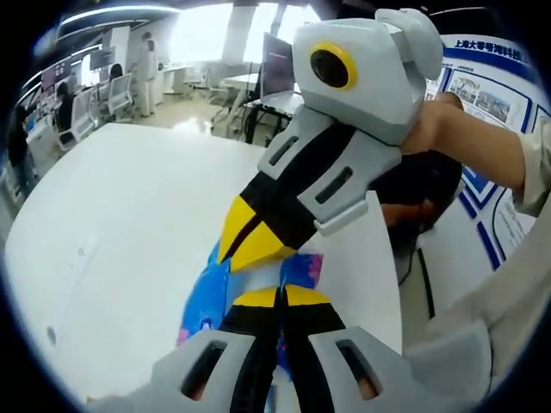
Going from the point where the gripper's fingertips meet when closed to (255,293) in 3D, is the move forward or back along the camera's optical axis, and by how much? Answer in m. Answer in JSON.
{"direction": "back", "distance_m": 0.029}

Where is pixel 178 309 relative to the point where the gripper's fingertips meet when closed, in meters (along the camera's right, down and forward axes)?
(-0.135, 0.088, 0.060)

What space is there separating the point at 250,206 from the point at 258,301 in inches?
2.17

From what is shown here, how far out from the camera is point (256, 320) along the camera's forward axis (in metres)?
0.066

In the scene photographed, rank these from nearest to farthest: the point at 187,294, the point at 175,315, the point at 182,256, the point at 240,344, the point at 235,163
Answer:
the point at 240,344 < the point at 175,315 < the point at 187,294 < the point at 182,256 < the point at 235,163

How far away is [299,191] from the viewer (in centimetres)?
10.6

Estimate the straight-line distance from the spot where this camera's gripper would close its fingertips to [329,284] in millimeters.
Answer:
177

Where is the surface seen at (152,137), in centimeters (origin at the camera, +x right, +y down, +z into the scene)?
(-42.3, -22.2, 45.5)

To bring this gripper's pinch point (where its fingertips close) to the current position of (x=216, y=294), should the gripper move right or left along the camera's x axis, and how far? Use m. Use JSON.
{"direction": "left", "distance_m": 0.038}

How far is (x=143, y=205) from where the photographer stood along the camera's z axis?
0.280m

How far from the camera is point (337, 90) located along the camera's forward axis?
0.248 feet

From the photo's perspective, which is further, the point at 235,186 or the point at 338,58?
the point at 235,186

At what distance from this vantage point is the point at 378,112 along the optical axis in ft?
0.225

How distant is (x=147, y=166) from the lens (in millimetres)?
357

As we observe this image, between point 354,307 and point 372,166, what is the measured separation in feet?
0.816

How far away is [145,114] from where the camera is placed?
2225 mm

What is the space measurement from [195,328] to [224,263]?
50 mm

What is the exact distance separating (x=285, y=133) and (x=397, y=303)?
0.341 metres

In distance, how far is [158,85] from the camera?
230.1 centimetres

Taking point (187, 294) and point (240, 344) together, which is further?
point (187, 294)

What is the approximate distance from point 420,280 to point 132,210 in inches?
76.20

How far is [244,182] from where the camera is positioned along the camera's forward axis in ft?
1.281

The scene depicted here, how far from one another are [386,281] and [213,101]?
2501mm

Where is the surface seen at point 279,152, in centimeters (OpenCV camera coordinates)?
(-0.2, -3.5, 11.7)

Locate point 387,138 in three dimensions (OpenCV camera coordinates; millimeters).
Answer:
(55, -35, 79)

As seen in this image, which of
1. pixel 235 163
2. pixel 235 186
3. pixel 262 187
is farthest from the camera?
pixel 235 163

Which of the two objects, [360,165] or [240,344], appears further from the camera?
[360,165]
